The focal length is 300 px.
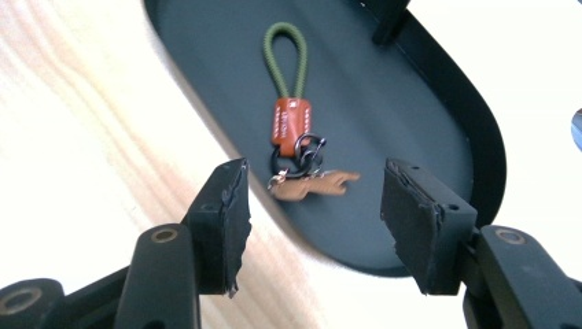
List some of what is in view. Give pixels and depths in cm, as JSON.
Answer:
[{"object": "keychain", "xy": [295, 129], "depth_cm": 20.3}, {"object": "black oval tray", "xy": [426, 88], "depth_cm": 22.6}]

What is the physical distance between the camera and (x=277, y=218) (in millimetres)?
199

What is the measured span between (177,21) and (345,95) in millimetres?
139

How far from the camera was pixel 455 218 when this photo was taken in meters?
0.07

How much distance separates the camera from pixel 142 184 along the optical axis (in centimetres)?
19.8

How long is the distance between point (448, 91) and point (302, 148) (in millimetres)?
115

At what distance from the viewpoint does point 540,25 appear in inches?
9.78

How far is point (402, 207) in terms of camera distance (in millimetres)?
90

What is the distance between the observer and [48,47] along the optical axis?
21.4 cm

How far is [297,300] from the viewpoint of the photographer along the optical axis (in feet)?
0.62

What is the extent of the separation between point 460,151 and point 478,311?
0.18 metres

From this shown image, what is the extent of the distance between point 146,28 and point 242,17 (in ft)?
0.24

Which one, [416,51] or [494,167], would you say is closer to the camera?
[494,167]

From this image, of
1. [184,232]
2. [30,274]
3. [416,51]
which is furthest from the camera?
[416,51]

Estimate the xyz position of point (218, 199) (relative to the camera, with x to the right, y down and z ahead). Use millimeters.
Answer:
(-18, 9, 77)

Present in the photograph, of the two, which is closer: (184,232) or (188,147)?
(184,232)

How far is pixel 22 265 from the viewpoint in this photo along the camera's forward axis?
182mm

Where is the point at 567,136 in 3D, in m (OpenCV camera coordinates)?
(0.214, -0.022, 0.228)
